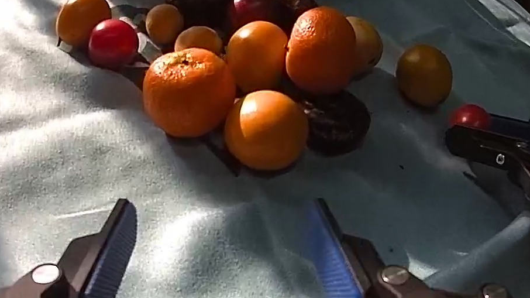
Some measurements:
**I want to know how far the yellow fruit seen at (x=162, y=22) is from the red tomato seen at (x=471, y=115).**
20.0 cm

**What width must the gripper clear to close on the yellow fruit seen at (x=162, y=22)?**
2.4 cm

